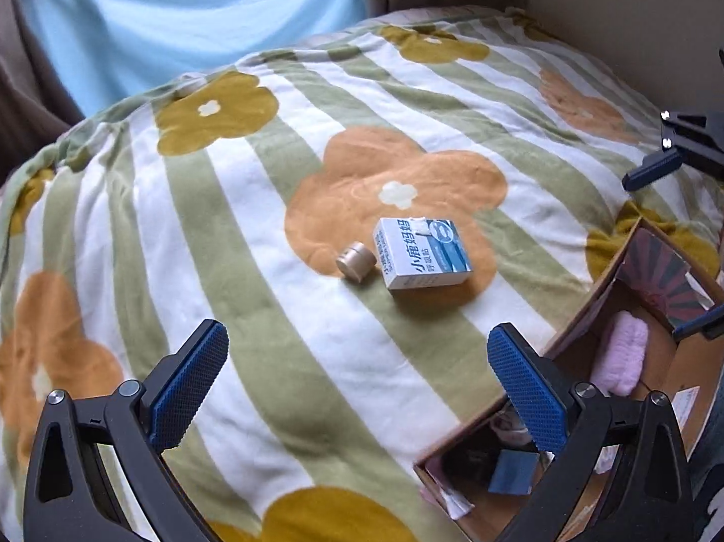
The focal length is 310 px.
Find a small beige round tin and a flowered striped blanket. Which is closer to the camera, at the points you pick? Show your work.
Small beige round tin: pixel (356, 257), depth ≈ 30.0 cm
Flowered striped blanket: pixel (238, 210), depth ≈ 38.0 cm
Compare the depths: 30.0 < 38.0
Closer to the camera: small beige round tin
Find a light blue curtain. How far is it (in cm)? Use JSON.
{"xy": [183, 14], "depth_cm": 65.5}
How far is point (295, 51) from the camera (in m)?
0.633
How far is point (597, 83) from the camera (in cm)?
58.4
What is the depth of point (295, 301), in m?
0.301
